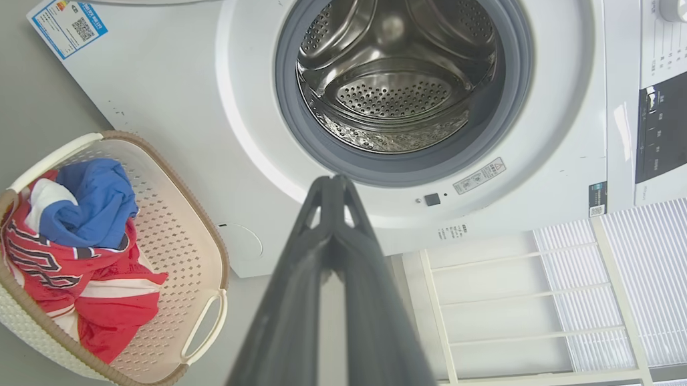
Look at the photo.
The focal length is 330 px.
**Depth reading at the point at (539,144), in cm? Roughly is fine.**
47

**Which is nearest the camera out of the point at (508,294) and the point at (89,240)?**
point at (89,240)

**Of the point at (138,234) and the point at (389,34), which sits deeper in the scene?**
point at (389,34)

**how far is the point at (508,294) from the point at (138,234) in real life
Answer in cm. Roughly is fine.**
182

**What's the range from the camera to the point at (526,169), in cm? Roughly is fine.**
50

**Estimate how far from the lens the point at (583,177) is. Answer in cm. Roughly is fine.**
48

